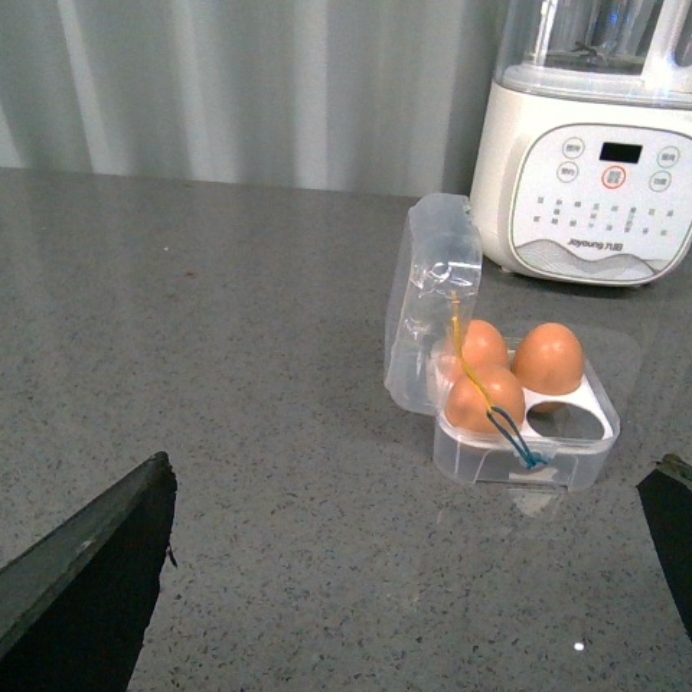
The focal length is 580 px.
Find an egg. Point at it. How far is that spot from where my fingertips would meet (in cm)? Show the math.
Where the fingertips would meet: at (407, 475), depth ≈ 10.2 cm
Egg: at (548, 364), depth ≈ 33.7 cm
Ahead = object depth − fingertip depth = 33.7 − 10.2 = 23.5 cm
Right of the fingertips ≈ 10.4 cm
Down from the fingertips ≈ -1.6 cm
Total distance = √(ahead² + right² + down²) = √(23.5² + 10.4² + (-1.6)²) = 25.7 cm
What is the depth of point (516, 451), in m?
0.297
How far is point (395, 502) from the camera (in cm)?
30.2
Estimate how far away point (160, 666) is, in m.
0.224
